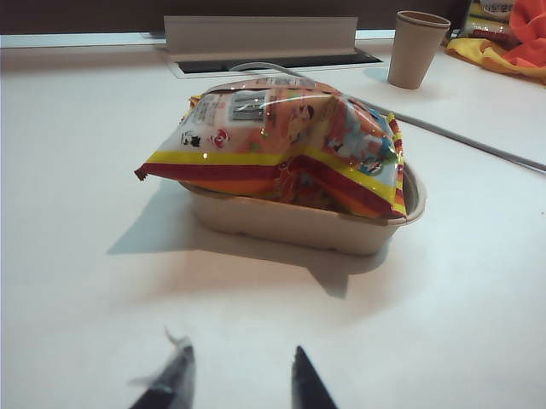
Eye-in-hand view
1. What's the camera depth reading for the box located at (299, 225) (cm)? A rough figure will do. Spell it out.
twenty-seven centimetres
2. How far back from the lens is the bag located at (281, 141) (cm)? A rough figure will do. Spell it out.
twenty-four centimetres
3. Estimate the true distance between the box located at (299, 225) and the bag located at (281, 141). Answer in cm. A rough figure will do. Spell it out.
six centimetres
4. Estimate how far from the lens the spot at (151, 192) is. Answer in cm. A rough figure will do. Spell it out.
thirty-three centimetres
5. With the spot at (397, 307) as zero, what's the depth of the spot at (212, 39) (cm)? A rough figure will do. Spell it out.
thirty-seven centimetres
